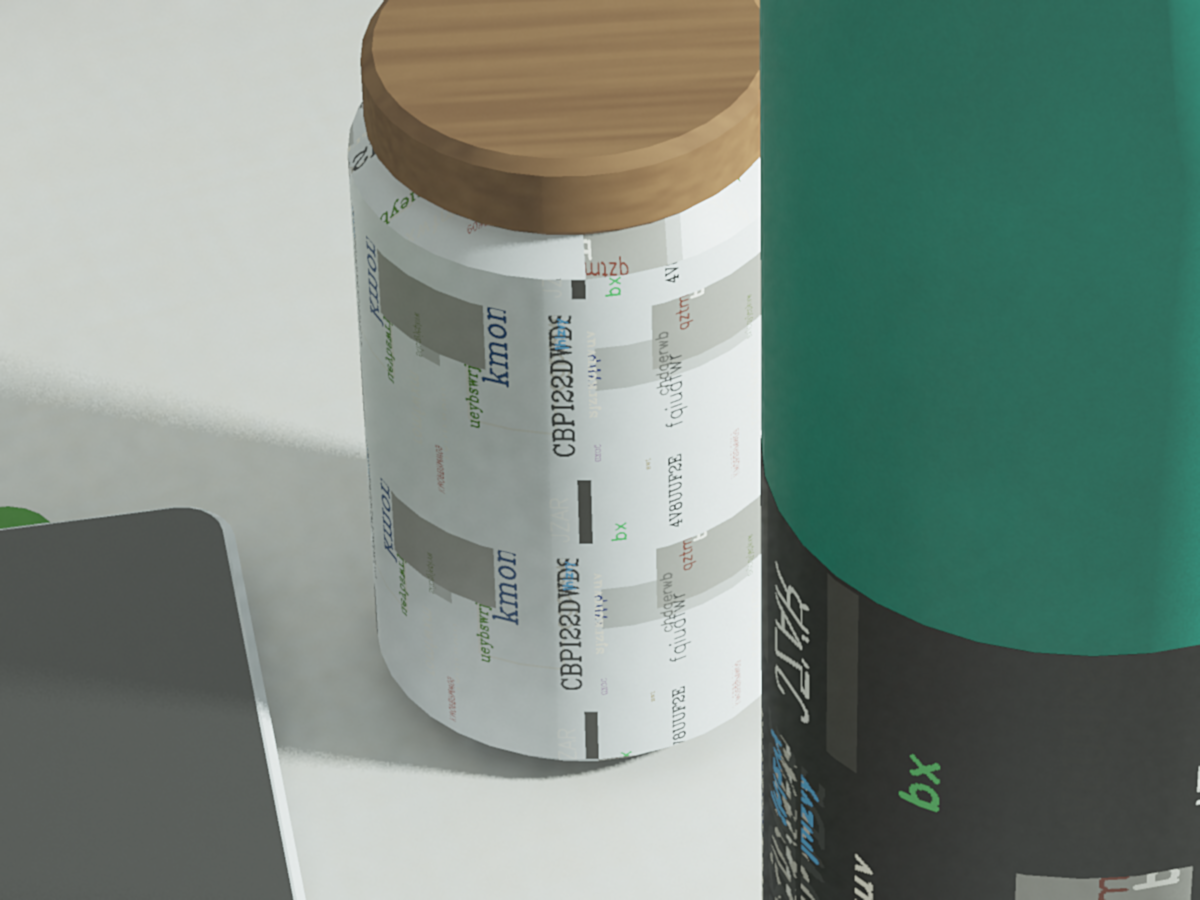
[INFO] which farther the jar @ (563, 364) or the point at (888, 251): The jar @ (563, 364).
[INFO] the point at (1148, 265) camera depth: 0.696m.
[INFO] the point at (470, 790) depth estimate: 0.946m.
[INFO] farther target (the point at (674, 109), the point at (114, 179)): The point at (114, 179).
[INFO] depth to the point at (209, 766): 0.936m.
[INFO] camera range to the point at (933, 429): 0.721m.
